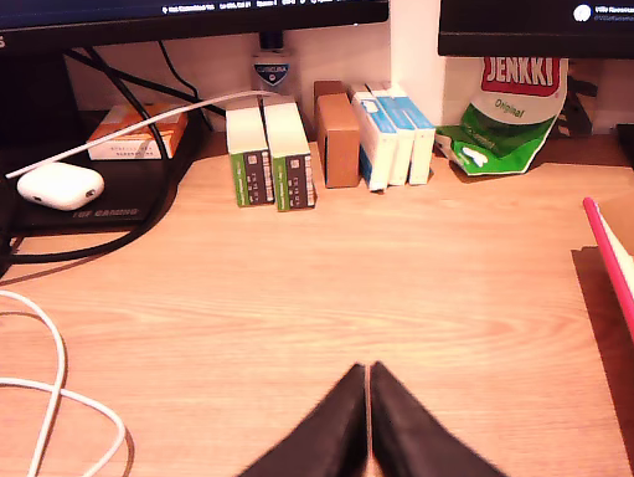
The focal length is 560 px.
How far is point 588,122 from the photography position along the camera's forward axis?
571 mm

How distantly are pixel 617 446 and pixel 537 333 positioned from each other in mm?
82

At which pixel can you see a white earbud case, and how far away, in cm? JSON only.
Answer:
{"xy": [61, 186], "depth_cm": 45.3}

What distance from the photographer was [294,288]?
1.233ft

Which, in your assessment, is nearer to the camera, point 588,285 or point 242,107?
point 588,285

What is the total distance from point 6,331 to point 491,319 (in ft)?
0.972

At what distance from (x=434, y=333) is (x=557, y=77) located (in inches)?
11.50

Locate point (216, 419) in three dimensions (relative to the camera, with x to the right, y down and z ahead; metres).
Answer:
(-0.050, 0.091, 0.283)

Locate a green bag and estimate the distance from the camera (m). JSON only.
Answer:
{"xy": [508, 119], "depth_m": 0.526}

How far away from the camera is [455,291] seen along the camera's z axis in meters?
0.362

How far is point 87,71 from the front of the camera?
0.585 meters

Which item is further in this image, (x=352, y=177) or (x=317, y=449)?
(x=352, y=177)

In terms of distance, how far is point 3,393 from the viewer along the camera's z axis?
0.311 m

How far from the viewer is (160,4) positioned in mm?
446

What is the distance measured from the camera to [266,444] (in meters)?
0.268

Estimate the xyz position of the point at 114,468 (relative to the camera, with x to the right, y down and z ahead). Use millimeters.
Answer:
(-93, 107, 263)

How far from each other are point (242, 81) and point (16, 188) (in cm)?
23.0

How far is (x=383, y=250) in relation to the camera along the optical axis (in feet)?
1.343
